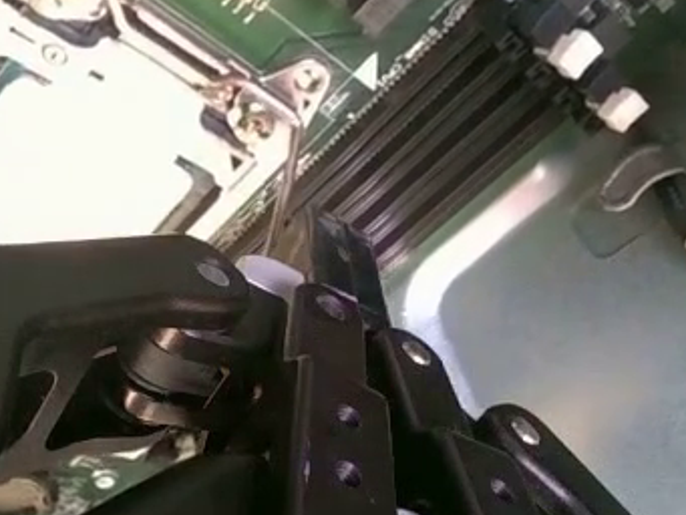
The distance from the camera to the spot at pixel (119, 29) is 5.6 in.
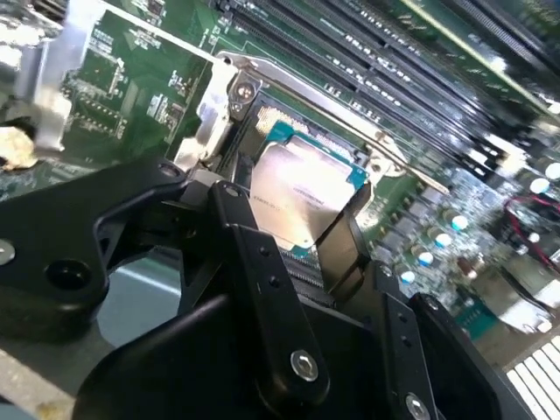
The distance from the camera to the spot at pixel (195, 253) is 4.1 in.
